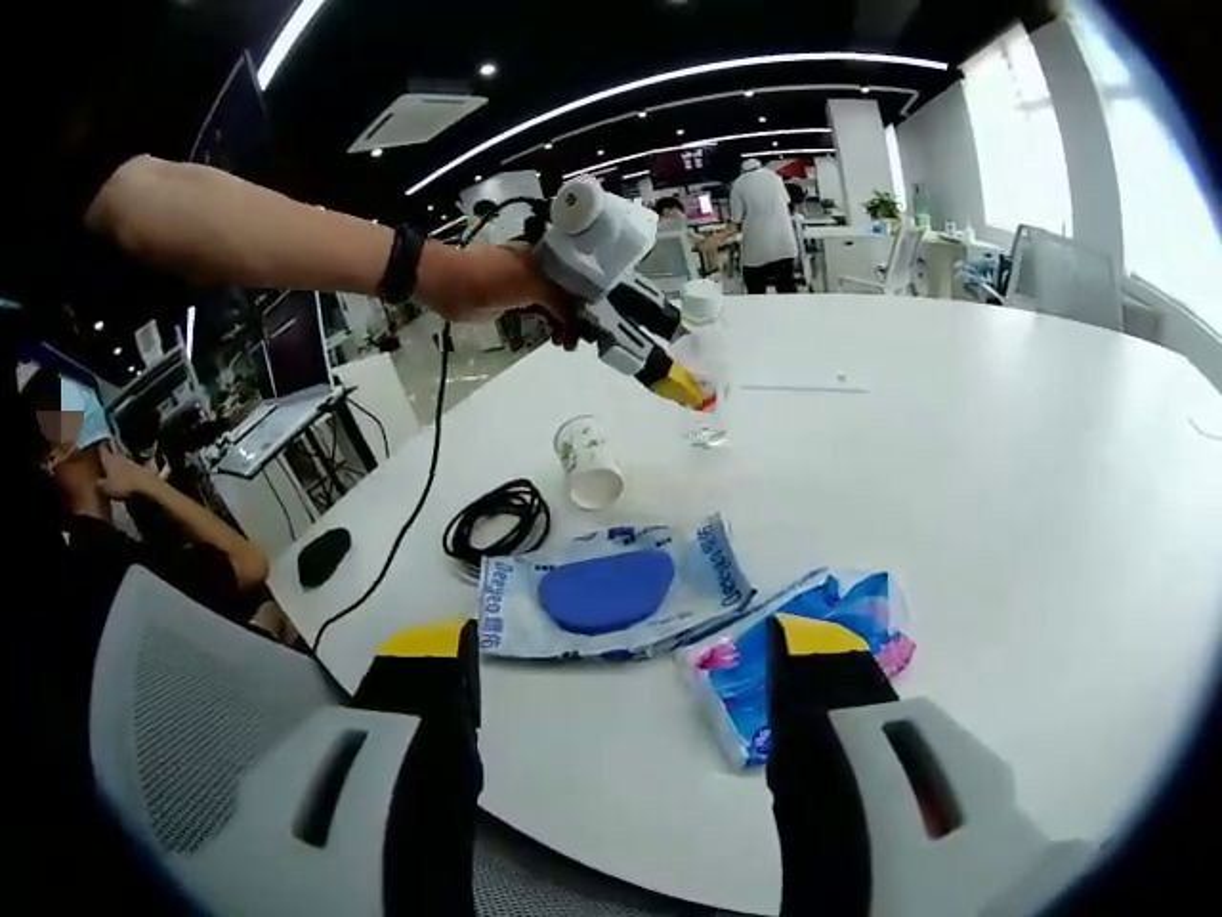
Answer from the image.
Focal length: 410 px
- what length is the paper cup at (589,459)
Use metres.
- approximately 0.095 m
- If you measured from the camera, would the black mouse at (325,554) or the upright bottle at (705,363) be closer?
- the upright bottle
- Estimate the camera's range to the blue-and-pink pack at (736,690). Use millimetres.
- approximately 195 mm
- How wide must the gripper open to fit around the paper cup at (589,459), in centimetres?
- approximately 5.0 cm
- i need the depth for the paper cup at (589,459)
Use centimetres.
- approximately 37.8 cm
